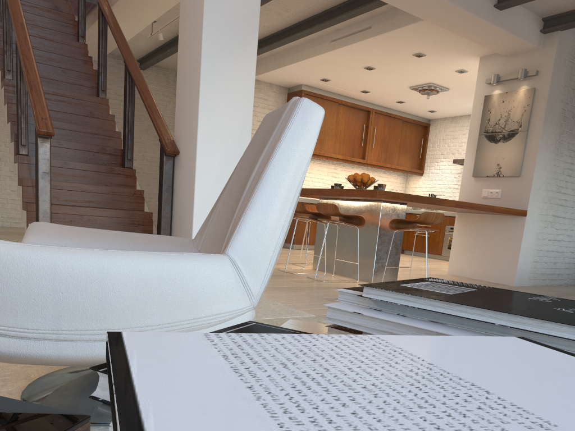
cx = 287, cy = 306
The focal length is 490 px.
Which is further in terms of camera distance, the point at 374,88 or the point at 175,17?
the point at 374,88

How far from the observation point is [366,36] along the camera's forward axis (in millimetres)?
6022

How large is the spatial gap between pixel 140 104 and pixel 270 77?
14.3 ft

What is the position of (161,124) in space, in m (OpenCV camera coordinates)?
(-1.02, -1.47, 3.97)

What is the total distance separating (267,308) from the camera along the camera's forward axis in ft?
10.8

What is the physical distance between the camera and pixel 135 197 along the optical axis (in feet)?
14.6

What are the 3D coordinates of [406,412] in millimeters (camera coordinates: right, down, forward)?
(48, 43, 198)

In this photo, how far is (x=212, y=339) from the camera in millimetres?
279

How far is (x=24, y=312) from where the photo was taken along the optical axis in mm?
1080

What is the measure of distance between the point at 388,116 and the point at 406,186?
1.76 meters

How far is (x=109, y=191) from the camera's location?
4.33 metres

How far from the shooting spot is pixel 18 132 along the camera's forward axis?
412 cm

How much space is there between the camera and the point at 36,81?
3.62m

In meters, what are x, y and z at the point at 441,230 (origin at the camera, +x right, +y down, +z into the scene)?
(2.96, -1.47, 9.41)

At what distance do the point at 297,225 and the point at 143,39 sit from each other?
3.76 m

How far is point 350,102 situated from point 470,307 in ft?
30.8

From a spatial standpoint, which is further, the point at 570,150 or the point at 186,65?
the point at 570,150

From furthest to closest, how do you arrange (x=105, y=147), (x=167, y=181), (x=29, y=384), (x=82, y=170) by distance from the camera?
(x=105, y=147), (x=82, y=170), (x=167, y=181), (x=29, y=384)

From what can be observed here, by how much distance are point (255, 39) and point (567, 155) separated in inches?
175

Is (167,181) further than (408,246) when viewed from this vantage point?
No

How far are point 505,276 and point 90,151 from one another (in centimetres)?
493

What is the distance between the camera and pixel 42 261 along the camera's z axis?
42.5 inches

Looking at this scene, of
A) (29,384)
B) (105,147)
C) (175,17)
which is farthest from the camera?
(175,17)
